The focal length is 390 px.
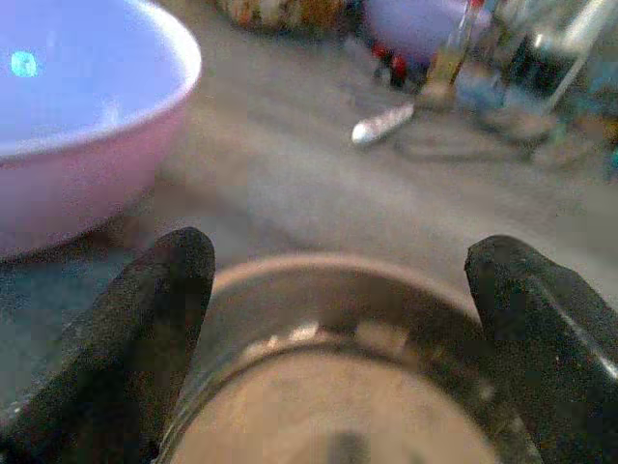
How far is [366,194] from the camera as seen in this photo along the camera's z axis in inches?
8.42

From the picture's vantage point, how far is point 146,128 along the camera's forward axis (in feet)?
0.331

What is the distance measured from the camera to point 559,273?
0.239ft

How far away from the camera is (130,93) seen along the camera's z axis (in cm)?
16.0

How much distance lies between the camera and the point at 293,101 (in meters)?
0.275

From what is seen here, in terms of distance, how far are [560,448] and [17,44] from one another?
0.714ft

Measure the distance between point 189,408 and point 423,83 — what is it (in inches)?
13.34

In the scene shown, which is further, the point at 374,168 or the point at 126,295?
the point at 374,168

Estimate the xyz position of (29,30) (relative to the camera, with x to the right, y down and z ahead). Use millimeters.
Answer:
(-114, -81, 160)

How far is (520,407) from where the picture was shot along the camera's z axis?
0.074m

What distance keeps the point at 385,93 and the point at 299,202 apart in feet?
0.622

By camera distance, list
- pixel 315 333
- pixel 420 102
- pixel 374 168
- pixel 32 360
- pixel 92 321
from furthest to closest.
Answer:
pixel 420 102, pixel 374 168, pixel 315 333, pixel 32 360, pixel 92 321

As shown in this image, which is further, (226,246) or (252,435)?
(226,246)

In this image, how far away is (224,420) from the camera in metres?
0.113

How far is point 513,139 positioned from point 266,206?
251 millimetres

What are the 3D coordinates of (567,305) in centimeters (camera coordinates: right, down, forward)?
(4.3, 1.3, 6.5)

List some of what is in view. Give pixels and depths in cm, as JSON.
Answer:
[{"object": "small metal bowl", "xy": [338, 396], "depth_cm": 12.4}]

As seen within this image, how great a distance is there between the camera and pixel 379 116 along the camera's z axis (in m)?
0.277
